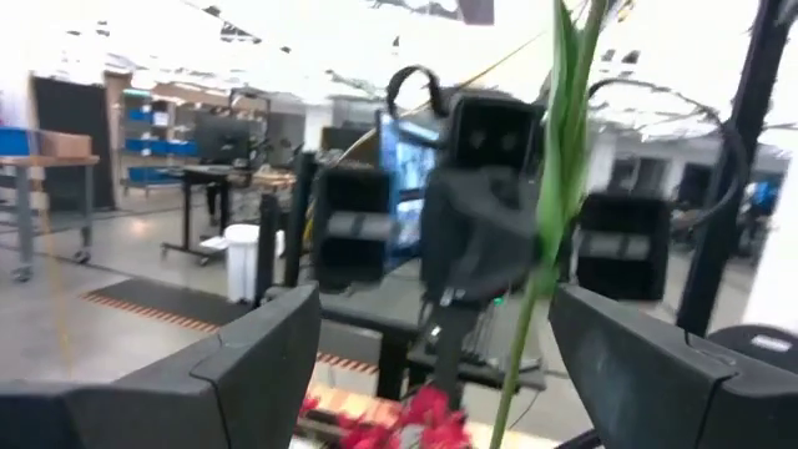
* **tool tip to the stem located at <548, 250> along axis:** 29 mm.
* **the stem located at <548, 250> offset left or right:** Right by 39 mm.
